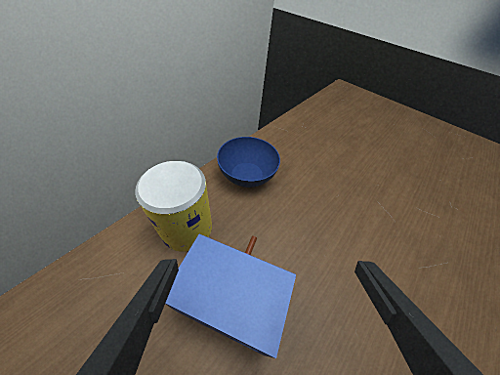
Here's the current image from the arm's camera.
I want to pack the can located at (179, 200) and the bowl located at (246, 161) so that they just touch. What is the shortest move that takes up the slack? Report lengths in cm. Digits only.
5

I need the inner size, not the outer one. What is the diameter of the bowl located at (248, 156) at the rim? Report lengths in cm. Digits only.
10

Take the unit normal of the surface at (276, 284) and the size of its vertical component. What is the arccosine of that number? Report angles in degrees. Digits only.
0

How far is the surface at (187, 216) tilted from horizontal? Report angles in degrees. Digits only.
90

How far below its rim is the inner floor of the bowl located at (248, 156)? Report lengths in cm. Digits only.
4

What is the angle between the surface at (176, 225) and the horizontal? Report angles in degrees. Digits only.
90

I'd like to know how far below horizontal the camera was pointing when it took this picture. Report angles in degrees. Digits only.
52

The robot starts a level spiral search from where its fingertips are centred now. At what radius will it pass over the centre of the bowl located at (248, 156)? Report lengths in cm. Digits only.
22

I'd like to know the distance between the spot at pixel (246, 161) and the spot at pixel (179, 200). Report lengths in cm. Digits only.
21

